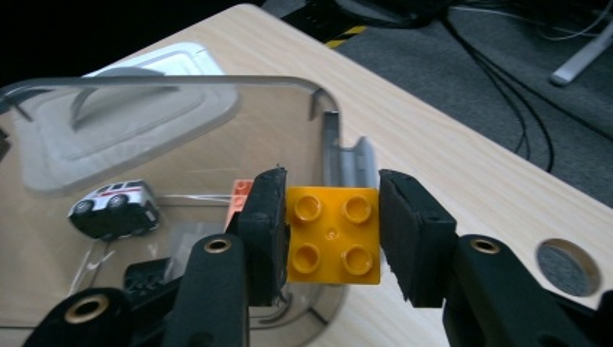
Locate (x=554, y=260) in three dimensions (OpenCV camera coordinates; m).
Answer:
(0.223, 0.079, 0.279)

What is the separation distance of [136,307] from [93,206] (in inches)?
9.26

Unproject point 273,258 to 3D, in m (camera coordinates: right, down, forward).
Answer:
(-0.008, 0.020, 0.074)

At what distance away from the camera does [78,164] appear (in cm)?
32.6

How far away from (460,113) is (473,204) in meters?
1.075

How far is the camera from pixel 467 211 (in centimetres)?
29.6

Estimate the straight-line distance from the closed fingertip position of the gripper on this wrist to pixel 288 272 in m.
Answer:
0.033

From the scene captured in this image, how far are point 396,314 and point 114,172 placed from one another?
30.3 centimetres

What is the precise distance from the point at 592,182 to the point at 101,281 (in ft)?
4.547

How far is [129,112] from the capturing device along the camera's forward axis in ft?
1.207

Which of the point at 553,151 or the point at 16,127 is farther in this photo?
the point at 553,151

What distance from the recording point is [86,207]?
25.1 centimetres

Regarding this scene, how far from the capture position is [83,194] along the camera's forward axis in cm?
31.5

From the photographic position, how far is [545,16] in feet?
4.890

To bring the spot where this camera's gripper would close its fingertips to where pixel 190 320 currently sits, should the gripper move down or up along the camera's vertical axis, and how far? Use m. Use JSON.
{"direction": "down", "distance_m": 0.016}

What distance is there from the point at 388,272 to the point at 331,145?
0.143 m

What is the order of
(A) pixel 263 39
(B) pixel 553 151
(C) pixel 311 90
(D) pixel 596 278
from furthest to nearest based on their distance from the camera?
(B) pixel 553 151 > (A) pixel 263 39 > (D) pixel 596 278 > (C) pixel 311 90

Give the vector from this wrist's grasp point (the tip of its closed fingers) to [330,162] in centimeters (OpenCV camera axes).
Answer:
(0.4, -1.2, 5.9)

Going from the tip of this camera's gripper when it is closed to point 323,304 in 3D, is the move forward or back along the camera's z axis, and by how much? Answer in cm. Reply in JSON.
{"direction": "forward", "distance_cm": 13.9}

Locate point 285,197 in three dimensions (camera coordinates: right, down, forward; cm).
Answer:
(-0.6, 0.7, 9.7)

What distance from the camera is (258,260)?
0.074 m

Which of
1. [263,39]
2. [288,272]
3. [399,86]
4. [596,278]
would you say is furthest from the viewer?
[399,86]

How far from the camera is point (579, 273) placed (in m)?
0.274

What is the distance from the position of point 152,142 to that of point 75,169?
3.11 inches

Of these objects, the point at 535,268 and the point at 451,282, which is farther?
the point at 535,268

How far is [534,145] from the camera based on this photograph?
1143 mm

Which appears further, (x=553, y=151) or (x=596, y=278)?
(x=553, y=151)
